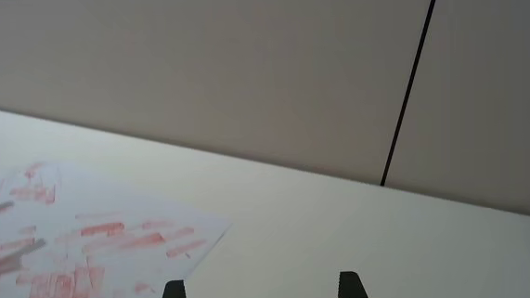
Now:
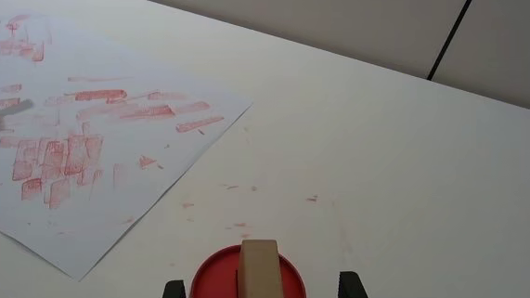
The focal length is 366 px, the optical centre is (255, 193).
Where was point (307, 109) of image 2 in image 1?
[278, 224]
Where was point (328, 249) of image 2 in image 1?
out of view
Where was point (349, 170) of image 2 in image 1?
[316, 278]
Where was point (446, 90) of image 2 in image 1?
[397, 194]
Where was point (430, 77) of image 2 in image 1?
[382, 183]
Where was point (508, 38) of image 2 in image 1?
[438, 150]
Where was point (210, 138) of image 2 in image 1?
[195, 260]
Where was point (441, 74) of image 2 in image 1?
[392, 180]
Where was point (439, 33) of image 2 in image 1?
[383, 149]
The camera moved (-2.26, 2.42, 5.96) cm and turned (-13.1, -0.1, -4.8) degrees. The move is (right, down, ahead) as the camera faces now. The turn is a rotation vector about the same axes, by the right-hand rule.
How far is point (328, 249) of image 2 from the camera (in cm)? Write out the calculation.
Match in image 1: out of view, so can't triangulate
Depth by eye ~ 25.5 cm
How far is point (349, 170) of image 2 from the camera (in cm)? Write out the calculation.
Match in image 1: (316, 278)
Lens distortion: small
Corrected for the turn = (316, 278) rotated by (13.1, 0.1, 4.8) degrees = (311, 198)
Parallax in x = 311 - 349 = -38 px
Pixels from centre = 311 - 255 = 56 px
Depth = (focal length * move right - pixels from centre * move ahead) / parallax = (366 * (-2.26) - 56 * 5.96) / (-38) = (-827.16 - 333.76) / (-38) = -1160.92 / (-38) = 30.6 cm
